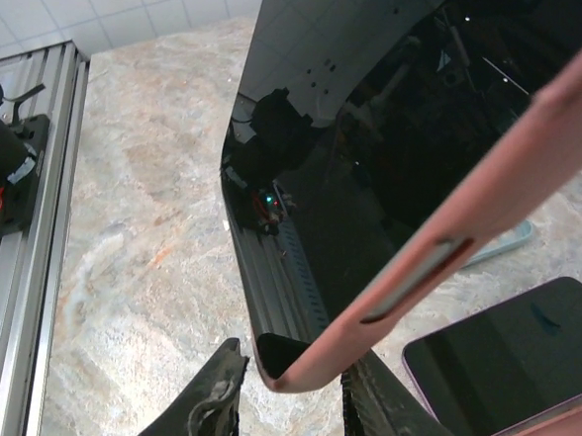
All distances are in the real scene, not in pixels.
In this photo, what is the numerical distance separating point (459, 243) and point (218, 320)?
0.29 m

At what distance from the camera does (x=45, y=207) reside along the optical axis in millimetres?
416

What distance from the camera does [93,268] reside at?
0.36 meters

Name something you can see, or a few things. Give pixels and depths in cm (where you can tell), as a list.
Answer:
- phone (360,108)
- desk (143,236): 37.6 cm

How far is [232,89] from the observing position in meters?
0.51

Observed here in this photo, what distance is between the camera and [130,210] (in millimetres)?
399

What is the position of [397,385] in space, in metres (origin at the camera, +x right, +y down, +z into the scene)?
(0.019, 0.030, 0.069)

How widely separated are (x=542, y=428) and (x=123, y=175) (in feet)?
1.42

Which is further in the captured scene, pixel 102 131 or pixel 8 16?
pixel 8 16

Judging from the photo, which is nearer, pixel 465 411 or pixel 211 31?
pixel 465 411

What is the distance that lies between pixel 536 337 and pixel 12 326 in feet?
1.38

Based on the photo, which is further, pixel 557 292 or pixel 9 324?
pixel 9 324

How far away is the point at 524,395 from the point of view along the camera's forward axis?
0.813ft

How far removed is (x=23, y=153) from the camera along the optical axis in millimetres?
443

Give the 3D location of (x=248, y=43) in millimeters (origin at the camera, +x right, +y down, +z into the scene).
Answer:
(-63, -263, 577)

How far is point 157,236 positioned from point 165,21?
1.561 ft

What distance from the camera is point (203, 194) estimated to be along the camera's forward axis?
1.310 ft

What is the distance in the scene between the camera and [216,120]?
473 millimetres
